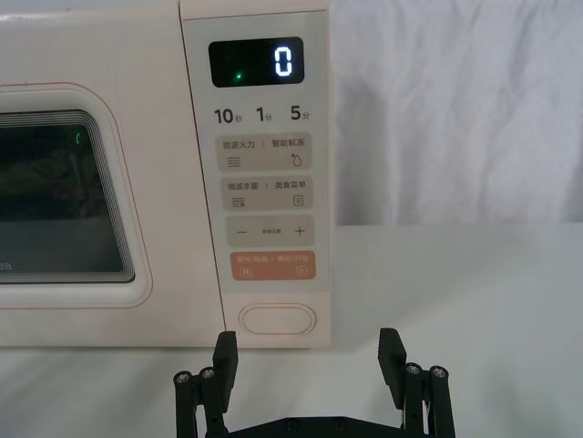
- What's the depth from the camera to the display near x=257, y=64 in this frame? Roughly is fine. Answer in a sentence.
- The display near x=257, y=64 has a depth from the camera of 8in.
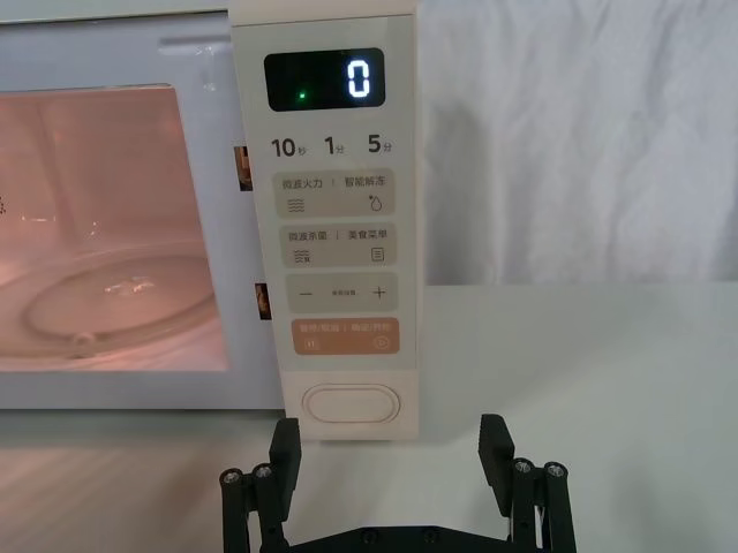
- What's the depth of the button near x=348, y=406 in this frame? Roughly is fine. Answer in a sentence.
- The button near x=348, y=406 has a depth from the camera of 11in.
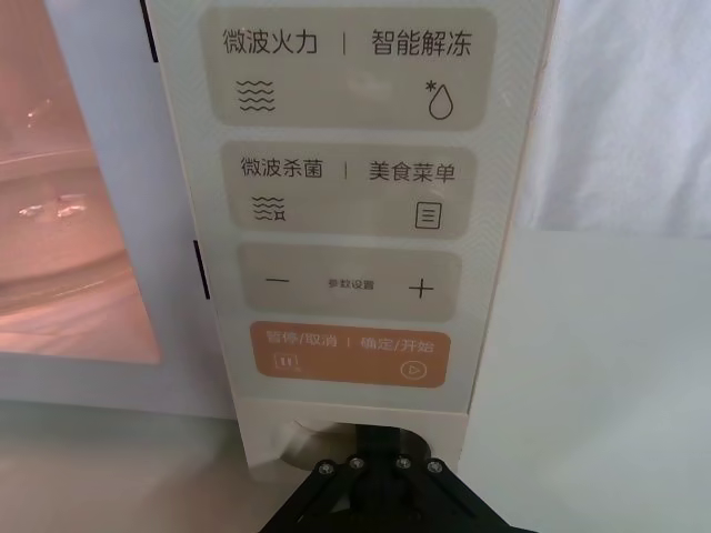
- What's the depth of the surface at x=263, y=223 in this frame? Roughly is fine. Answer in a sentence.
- The surface at x=263, y=223 has a depth from the camera of 4in.
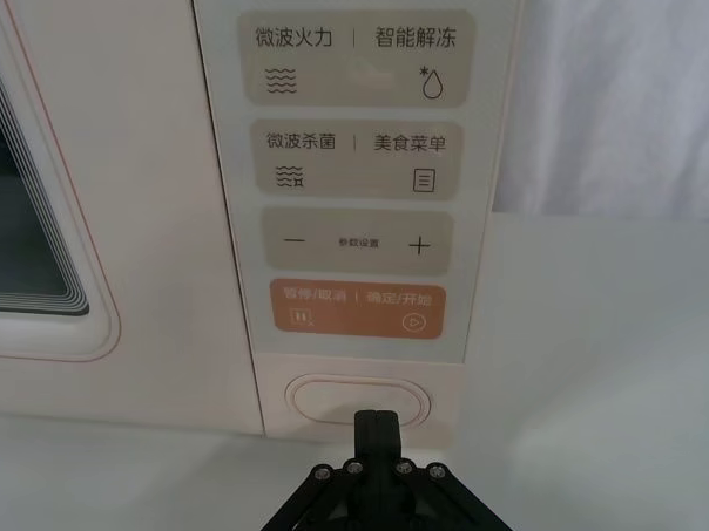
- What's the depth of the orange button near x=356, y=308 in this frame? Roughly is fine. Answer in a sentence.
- The orange button near x=356, y=308 has a depth from the camera of 6in.
